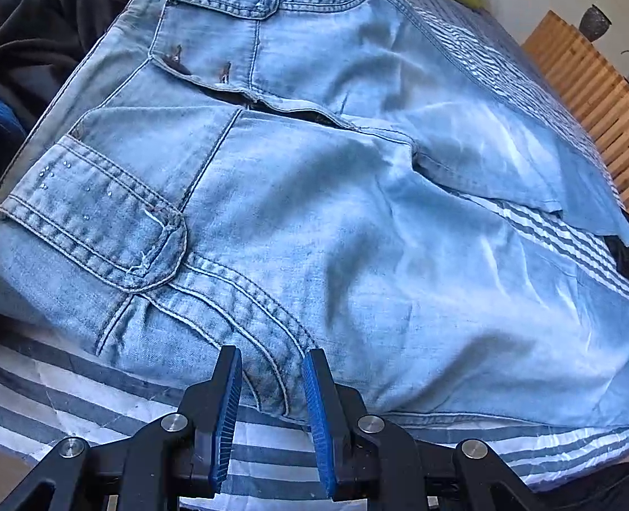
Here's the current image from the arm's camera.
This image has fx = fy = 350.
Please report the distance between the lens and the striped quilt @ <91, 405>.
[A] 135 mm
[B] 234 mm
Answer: A
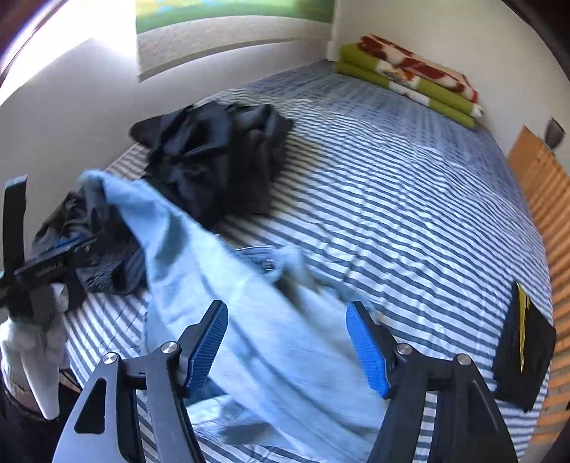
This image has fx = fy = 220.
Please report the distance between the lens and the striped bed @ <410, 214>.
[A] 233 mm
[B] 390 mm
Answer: B
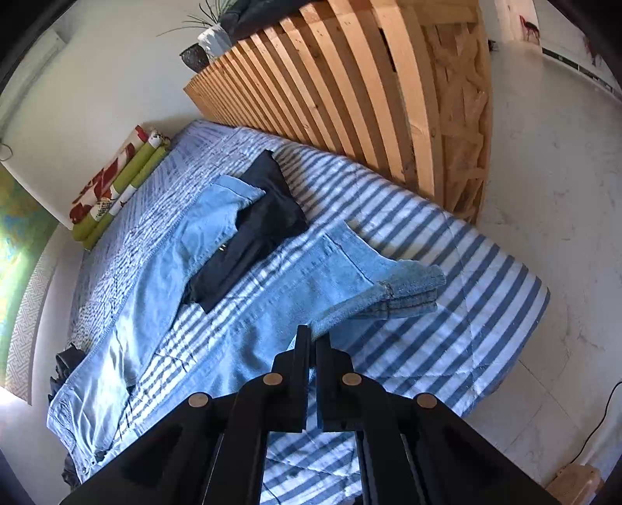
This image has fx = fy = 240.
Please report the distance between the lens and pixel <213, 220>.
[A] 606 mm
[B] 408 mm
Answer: B
